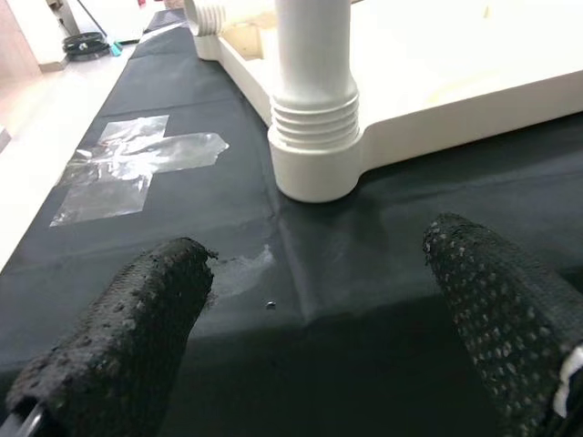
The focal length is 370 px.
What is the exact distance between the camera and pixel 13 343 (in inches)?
6.01

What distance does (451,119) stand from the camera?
219 mm

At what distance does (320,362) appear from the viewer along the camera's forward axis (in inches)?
5.98

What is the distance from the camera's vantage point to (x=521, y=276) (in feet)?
0.224

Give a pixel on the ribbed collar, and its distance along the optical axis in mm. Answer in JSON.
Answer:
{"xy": [314, 123], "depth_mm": 179}

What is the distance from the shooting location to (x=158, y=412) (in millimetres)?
71

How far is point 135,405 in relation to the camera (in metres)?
0.061

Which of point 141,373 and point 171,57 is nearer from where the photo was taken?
point 141,373

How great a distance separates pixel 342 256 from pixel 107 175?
0.178m

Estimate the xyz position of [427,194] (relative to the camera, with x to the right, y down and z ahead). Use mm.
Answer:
(73, -15, 206)

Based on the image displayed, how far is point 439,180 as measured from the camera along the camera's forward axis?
0.214 meters

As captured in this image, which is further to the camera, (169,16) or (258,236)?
(169,16)

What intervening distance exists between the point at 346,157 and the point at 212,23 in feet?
0.798

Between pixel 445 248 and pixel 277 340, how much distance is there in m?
0.084

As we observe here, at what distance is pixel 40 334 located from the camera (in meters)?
0.155

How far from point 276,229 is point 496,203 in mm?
117

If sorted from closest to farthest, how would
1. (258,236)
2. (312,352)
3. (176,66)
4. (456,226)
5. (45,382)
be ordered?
(45,382)
(456,226)
(312,352)
(258,236)
(176,66)

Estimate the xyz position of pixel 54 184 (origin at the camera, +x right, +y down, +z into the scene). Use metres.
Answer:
(-0.164, -0.025, 0.250)
